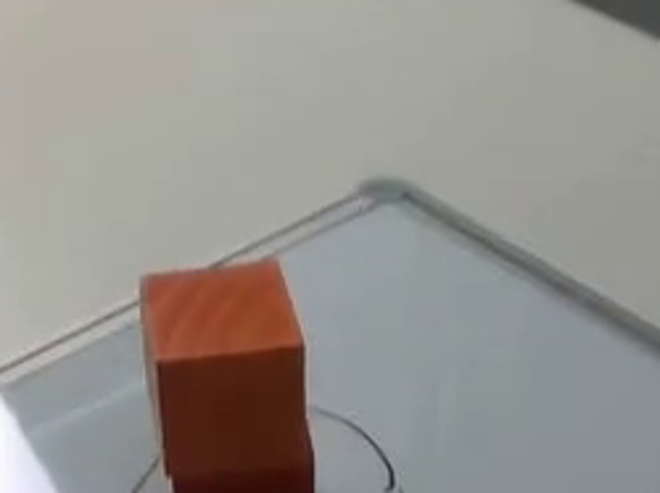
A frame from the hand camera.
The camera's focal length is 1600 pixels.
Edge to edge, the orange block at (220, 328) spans 5.1 centimeters.
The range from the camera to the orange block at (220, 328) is 52.9 centimeters.
